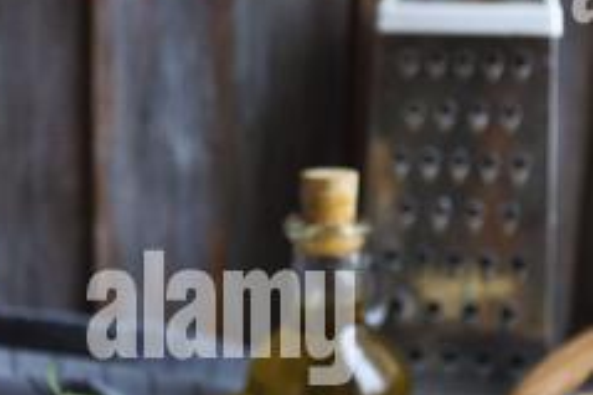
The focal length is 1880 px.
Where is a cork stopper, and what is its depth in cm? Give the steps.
Pixel: (328, 212)
Edges: (328, 167), (328, 254)
Size in the image = 254 - 167 = 87 px
Real size ~ 3.8 cm
Distance = focal length * real size / size in the image = 1880 * 3.8 / 87 = 82.1 cm
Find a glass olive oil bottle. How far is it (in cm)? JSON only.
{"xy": [358, 341], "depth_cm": 83.3}
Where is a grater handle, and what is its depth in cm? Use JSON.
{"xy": [472, 11], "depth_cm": 88.7}
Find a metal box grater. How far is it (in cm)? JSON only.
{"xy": [467, 152], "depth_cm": 90.7}
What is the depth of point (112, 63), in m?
0.944
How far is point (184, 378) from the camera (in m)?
0.906
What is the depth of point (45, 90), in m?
0.948
